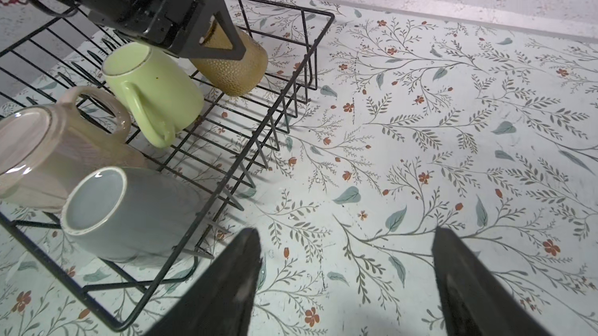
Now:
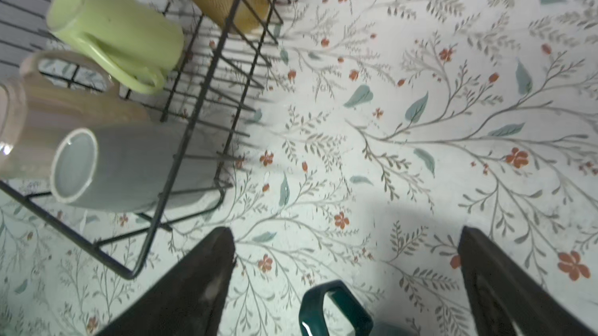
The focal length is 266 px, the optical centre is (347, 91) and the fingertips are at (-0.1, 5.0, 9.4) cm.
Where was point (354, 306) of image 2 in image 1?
out of view
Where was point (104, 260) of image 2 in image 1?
[93, 306]
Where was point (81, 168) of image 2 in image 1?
[102, 205]
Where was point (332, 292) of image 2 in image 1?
out of view
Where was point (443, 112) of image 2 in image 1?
[417, 227]
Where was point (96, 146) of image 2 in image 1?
[124, 186]
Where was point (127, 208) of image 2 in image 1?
[113, 256]
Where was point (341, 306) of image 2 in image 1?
out of view
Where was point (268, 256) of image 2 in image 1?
out of view
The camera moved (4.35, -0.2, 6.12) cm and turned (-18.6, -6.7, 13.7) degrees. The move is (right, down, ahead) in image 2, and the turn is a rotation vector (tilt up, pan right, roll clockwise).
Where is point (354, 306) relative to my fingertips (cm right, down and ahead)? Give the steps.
Match in image 1: out of view, so can't triangulate
Depth ≈ 18.6 cm
Right of the camera ≈ 0.5 cm
Down from the camera ≈ 14.1 cm
Offset = (right, down, depth) - fingertips = (0.5, 14.1, 18.6) - (-0.1, 5.0, 9.4) = (0.6, 9.1, 9.2) cm
Between the fingers? no
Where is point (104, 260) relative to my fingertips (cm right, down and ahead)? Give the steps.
Match in image 1: (93, 306)
Lens distortion: small
With the camera's turn undone = (93, 306) rotated by (18.6, 6.7, -13.7) degrees = (218, 215)
Disparity in x = 218 - 104 = 114 px
Pixels from centre = 218 - 347 = -129 px
Depth = (focal length · move right - pixels from centre · move ahead) / disparity = (266 · 4.35 - (-129) · 6.12) / 114 = (1157.1 - (-789.48)) / 114 = 1946.58 / 114 = 17.1 cm
Right of the camera ≈ -15.7 cm
Down from the camera ≈ 10.2 cm
Offset = (right, down, depth) - fingertips = (-15.7, 10.2, 17.1) - (-0.1, 5.0, 9.4) = (-15.6, 5.2, 7.7) cm
Between the fingers? no
